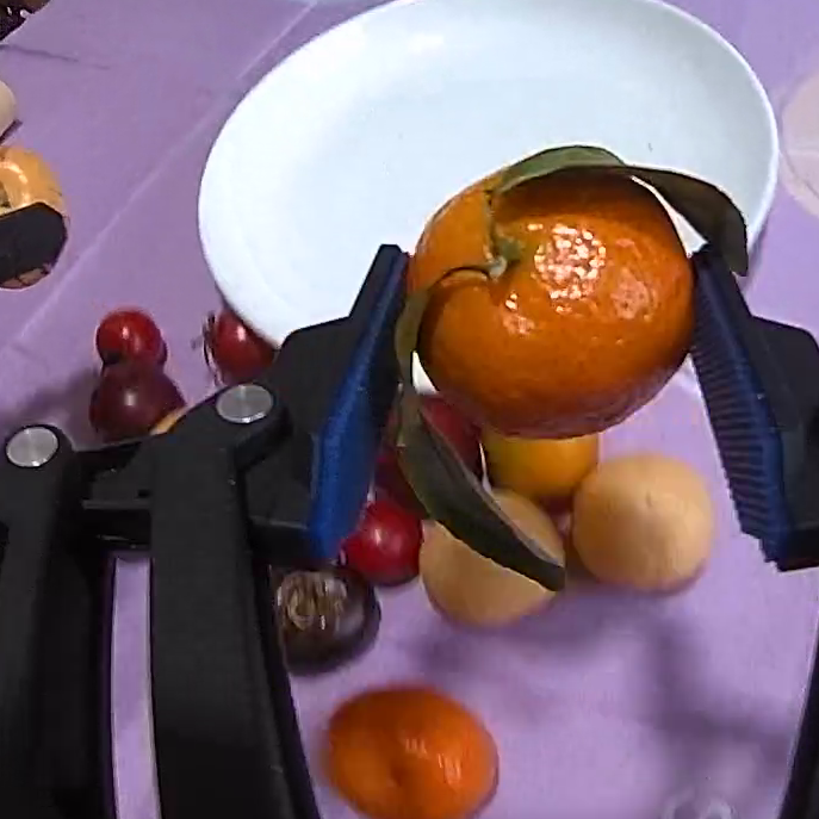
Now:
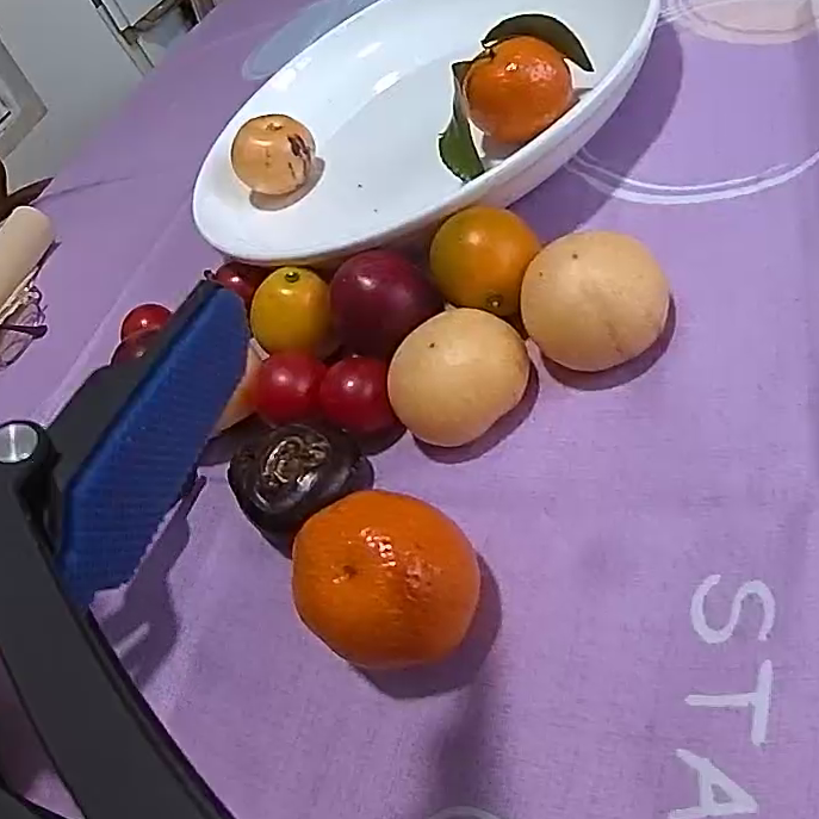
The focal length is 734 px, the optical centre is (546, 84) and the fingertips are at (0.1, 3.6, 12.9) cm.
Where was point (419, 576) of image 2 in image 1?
[454, 788]
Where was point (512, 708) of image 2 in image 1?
out of view
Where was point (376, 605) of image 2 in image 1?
[412, 807]
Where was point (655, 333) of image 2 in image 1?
[693, 566]
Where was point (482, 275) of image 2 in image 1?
[541, 477]
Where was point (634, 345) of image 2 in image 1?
[671, 576]
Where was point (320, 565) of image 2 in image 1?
[368, 762]
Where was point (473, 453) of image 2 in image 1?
[489, 633]
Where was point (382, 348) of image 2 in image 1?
[412, 501]
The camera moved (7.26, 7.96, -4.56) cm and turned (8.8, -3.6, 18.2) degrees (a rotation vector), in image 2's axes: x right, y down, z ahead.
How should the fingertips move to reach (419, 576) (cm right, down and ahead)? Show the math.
Same point in image 1: (454, 788)
Lens distortion: too large to triangulate
Depth ≈ 13.5 cm
Right of the camera ≈ -2.8 cm
Down from the camera ≈ 11.0 cm
From the fingertips = (right, down, depth) - fingertips = (-2.8, 11.0, 13.5) - (0.1, 3.6, 12.9) = (-2.9, 7.4, 0.6) cm
Between the fingers? no
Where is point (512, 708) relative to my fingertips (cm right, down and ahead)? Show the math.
Same point in image 1: out of view, so can't triangulate
Depth ≈ 12.7 cm
Right of the camera ≈ -0.8 cm
Down from the camera ≈ 14.8 cm
From the fingertips = (right, down, depth) - fingertips = (-0.8, 14.8, 12.7) - (0.1, 3.6, 12.9) = (-0.9, 11.2, -0.2) cm
Between the fingers? no
